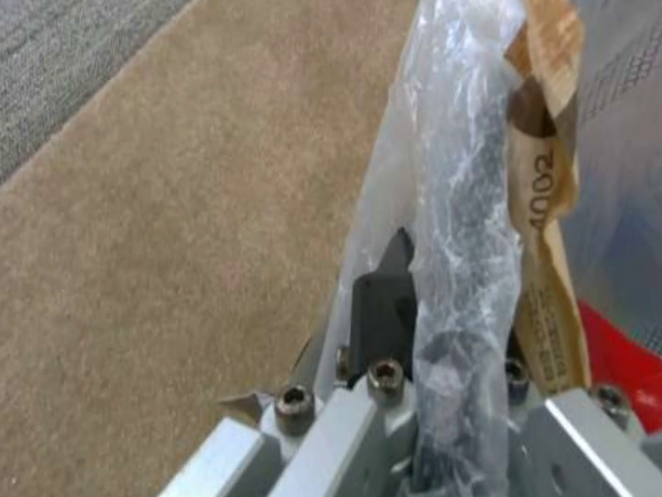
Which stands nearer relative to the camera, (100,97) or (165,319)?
(165,319)

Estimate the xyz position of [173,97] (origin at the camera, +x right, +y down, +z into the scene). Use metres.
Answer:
(-0.184, -0.133, 0.558)

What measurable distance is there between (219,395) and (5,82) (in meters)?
0.36

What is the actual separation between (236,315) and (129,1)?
37.2 centimetres

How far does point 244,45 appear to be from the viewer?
2.044 ft

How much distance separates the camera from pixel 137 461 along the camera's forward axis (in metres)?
0.38

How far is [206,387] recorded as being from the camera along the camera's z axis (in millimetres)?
414

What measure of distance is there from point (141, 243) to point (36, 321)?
0.10 metres

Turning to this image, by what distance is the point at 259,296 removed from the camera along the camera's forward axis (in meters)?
0.46

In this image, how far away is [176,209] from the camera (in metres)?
0.49

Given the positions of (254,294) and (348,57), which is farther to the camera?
(348,57)

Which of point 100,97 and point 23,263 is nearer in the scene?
point 23,263

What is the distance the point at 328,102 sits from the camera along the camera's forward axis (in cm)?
60.4

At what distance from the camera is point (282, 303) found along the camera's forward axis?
1.516ft

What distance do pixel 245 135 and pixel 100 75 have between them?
6.73 inches

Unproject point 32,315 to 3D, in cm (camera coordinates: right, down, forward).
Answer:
(-25.8, 4.4, 41.5)

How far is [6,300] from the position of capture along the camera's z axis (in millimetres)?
417

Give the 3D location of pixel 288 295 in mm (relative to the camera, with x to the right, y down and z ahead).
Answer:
(-42, 35, 467)

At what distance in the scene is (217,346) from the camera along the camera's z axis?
433mm

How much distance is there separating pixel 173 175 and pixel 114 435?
0.703ft

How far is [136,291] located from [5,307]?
0.336 feet

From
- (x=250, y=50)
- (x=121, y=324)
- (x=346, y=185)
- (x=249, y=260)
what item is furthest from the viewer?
(x=250, y=50)

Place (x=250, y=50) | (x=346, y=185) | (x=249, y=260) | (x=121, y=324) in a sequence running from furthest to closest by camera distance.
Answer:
(x=250, y=50)
(x=346, y=185)
(x=249, y=260)
(x=121, y=324)
